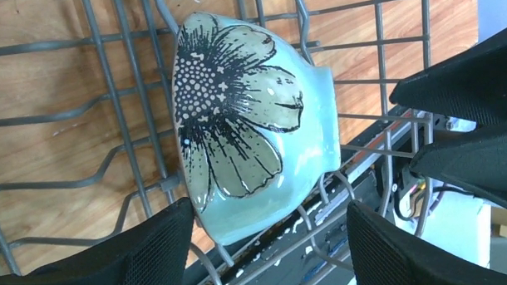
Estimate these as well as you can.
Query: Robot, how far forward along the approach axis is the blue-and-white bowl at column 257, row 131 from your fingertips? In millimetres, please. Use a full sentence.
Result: The blue-and-white bowl at column 257, row 131 lies ahead of the gripper tips, along the gripper axis, by 17 mm.
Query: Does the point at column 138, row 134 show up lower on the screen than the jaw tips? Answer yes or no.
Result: No.
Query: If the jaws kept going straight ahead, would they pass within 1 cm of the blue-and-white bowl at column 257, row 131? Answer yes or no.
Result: No.
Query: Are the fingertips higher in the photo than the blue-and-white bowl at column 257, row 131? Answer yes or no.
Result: No.
